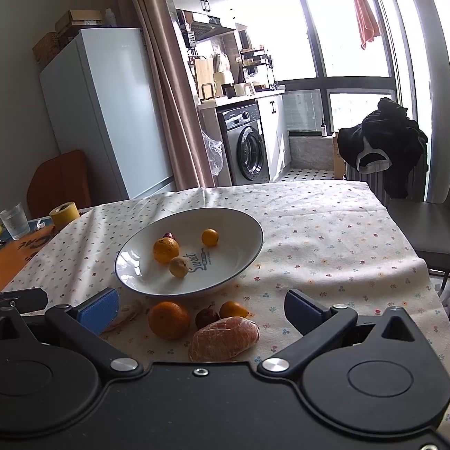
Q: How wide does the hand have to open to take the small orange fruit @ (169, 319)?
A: 1.7 inches
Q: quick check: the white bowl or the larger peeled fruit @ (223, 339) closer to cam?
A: the larger peeled fruit
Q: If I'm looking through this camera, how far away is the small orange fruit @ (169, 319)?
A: 9.6 inches
